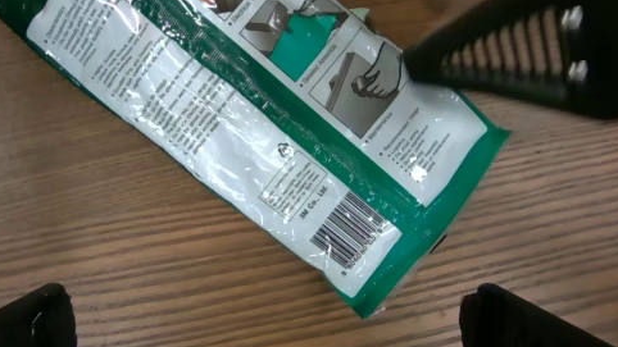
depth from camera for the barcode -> 232mm
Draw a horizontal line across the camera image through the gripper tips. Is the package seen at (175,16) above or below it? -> above
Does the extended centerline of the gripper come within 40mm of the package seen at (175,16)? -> no
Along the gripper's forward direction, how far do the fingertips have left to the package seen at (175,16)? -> 153mm
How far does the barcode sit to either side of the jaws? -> right: 45mm
